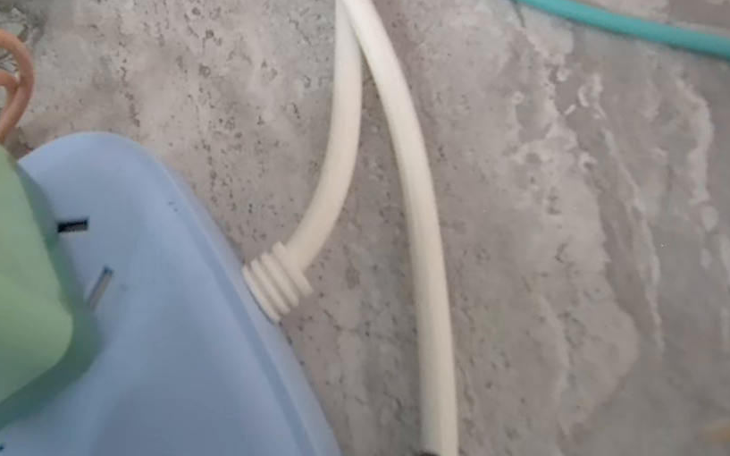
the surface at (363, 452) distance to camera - 127 millimetres
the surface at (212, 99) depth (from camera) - 146 millimetres
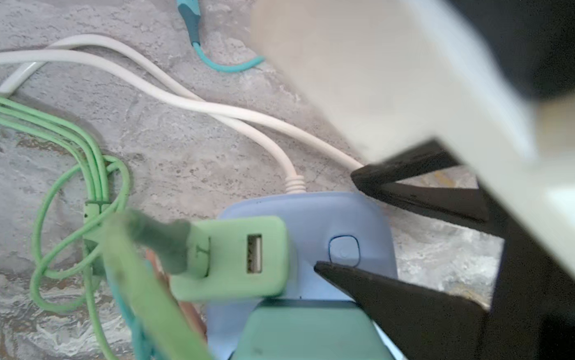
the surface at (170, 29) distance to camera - 200 millimetres
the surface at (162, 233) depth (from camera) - 70 millimetres
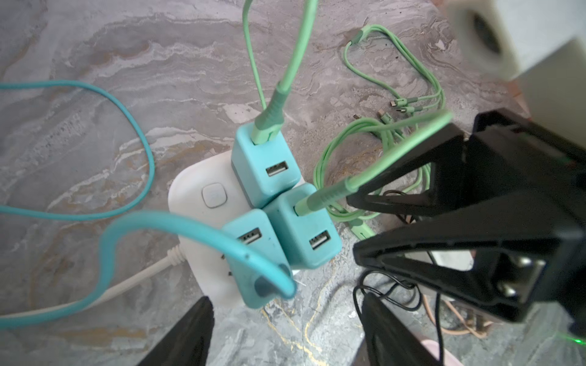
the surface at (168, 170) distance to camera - 167 millimetres
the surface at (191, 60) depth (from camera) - 197 millimetres
